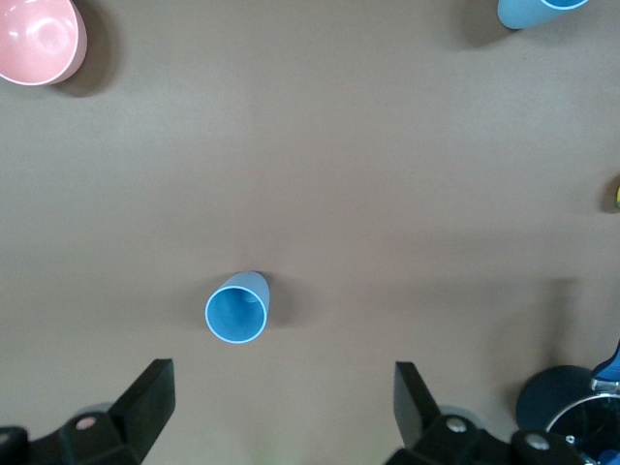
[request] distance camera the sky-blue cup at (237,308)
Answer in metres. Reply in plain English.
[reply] The sky-blue cup at (237,308) appears at a camera distance of 0.544 m.
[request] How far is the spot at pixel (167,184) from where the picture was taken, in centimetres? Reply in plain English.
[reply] The depth of the spot at pixel (167,184) is 54.5 cm.
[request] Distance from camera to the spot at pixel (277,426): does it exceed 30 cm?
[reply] Yes.
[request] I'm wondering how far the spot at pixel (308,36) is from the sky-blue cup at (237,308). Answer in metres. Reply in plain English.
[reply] In the real scene, the sky-blue cup at (237,308) and the spot at pixel (308,36) are separated by 0.391 m, point to point.
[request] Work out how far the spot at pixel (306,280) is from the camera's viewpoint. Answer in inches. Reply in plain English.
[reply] The spot at pixel (306,280) has a depth from the camera of 22.6 in.
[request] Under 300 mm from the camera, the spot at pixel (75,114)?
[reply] No.
